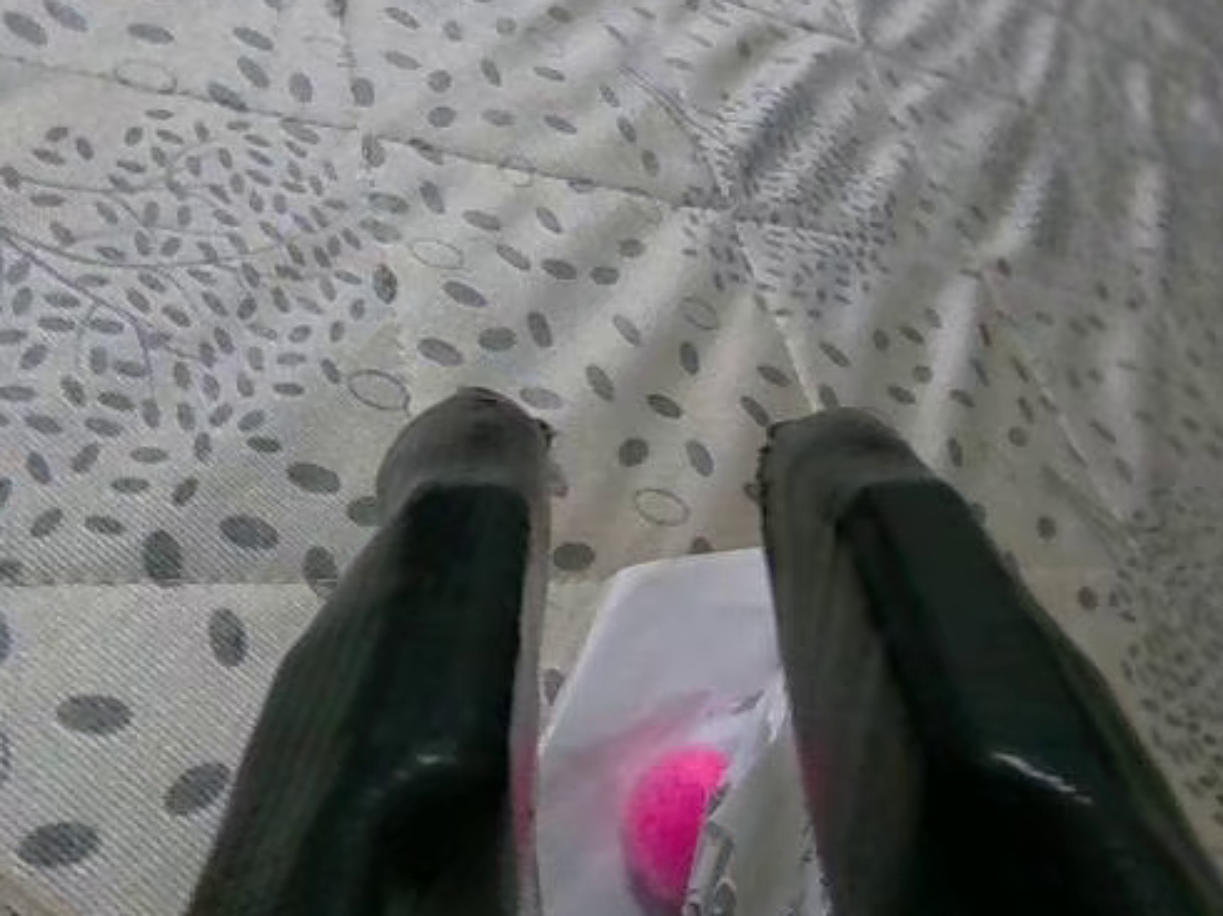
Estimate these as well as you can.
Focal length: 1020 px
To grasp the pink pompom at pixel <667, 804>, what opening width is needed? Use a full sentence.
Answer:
The width of the pink pompom at pixel <667, 804> is 0.012 m.
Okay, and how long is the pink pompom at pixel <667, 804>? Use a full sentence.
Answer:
The longest visible dimension of the pink pompom at pixel <667, 804> is 0.022 m.
